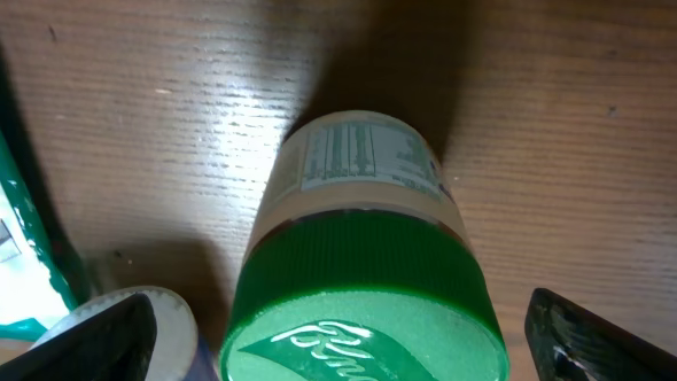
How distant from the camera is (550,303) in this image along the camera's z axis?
86mm

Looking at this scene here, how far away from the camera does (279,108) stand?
5.37 inches

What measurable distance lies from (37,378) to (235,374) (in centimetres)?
3.7

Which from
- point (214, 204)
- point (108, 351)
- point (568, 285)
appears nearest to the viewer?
point (108, 351)

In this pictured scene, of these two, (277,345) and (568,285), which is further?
(568,285)

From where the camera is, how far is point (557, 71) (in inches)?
5.00

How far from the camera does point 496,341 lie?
7.5cm

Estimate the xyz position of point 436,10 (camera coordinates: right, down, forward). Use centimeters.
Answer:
(3.1, -5.7, 11.7)

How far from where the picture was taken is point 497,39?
122mm

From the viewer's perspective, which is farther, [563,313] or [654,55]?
[654,55]

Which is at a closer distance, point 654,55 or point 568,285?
point 654,55

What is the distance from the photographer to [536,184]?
0.153 metres

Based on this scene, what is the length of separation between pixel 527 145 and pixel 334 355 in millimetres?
111

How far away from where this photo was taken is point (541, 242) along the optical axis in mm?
171

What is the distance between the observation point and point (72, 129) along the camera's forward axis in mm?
143

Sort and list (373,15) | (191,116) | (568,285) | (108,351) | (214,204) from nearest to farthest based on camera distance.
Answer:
(108,351)
(373,15)
(191,116)
(214,204)
(568,285)

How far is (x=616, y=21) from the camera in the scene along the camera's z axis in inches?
4.63

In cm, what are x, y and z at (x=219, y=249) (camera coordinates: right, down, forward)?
(-5.7, 2.8, 17.8)

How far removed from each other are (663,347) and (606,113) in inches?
6.59

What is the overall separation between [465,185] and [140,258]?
0.157 metres

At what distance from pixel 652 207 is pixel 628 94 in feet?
0.191

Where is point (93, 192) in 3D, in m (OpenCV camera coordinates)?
(-0.107, 0.001, 0.160)

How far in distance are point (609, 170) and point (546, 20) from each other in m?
0.070
